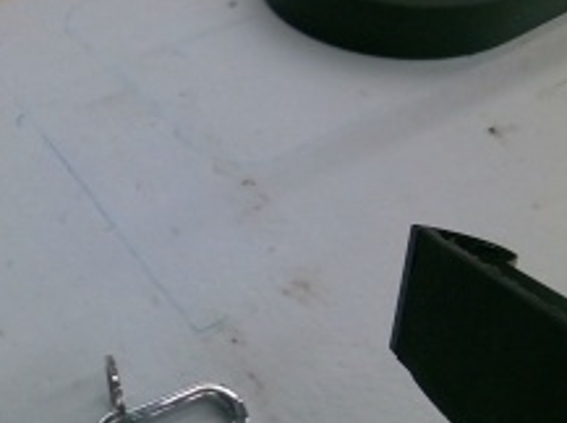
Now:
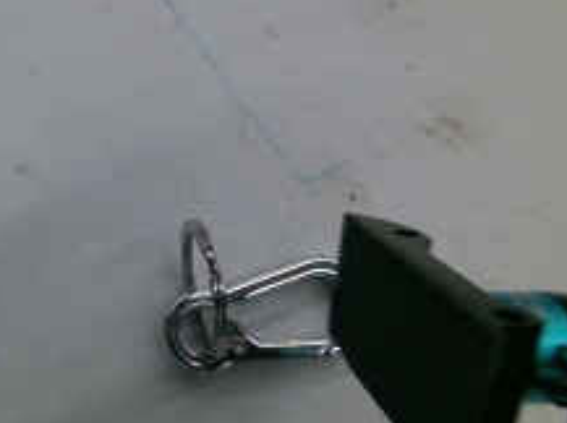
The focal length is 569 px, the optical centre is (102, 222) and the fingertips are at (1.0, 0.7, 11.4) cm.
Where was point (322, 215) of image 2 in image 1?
[212, 355]
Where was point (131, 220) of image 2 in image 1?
[75, 365]
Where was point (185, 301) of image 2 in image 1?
[109, 418]
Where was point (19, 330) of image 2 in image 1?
out of view
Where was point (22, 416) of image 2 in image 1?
out of view
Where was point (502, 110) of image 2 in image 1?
[337, 275]
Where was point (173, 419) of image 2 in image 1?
out of view
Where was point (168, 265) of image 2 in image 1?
[100, 395]
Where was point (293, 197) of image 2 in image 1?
[191, 343]
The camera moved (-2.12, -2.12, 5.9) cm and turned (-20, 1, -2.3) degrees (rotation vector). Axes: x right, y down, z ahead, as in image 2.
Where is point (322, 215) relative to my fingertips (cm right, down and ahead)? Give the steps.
Same point in image 1: (212, 355)
Lens distortion: small
Without the rotation = (212, 355) rotated by (20, -1, 2.3) degrees = (198, 158)
Parallax in x = 198 − 322 = -124 px
Pixels from centre = 198 − 102 = 96 px
Depth = (focal length × move right − pixels from centre × move ahead) ÷ parallax = (569 × (-2.12) − 96 × 5.9) ÷ (-124) = (-1206.28 − 566.4) ÷ (-124) = -1772.68 ÷ (-124) = 14.3 cm
Right of the camera = (x − centre x) × depth ÷ focal length = (322 − 102) × 14.3 ÷ 569 = 5.5 cm
Down from the camera = (y − centre y) × depth ÷ focal length = (215 − 222) × 14.3 ÷ 569 = -0.2 cm
Offset = (right, down, depth) − fingertips = (5.5, -0.2, 14.3) − (1.0, 0.7, 11.4) = (4.5, -0.9, 2.9) cm
Between the fingers? no
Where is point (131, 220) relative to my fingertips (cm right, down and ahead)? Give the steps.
Same point in image 1: (75, 365)
Lens distortion: small
Without the rotation = (75, 365) rotated by (20, -1, 2.3) degrees = (64, 162)
Parallax in x = 64 − 131 = -67 px
Pixels from centre = 64 − 102 = -38 px
Depth = (focal length × move right − pixels from centre × move ahead) ÷ parallax = (569 × (-2.12) − (-38) × 5.9) ÷ (-67) = (-1206.28 − (-224.2)) ÷ (-67) = -982.08 ÷ (-67) = 14.7 cm
Right of the camera = (x − centre x) × depth ÷ focal length = (131 − 102) × 14.7 ÷ 569 = 0.7 cm
Down from the camera = (y − centre y) × depth ÷ focal length = (220 − 222) × 14.7 ÷ 569 = -0.1 cm
Offset = (right, down, depth) − fingertips = (0.7, -0.1, 14.7) − (1.0, 0.7, 11.4) = (-0.3, -0.8, 3.3) cm
Between the fingers? no
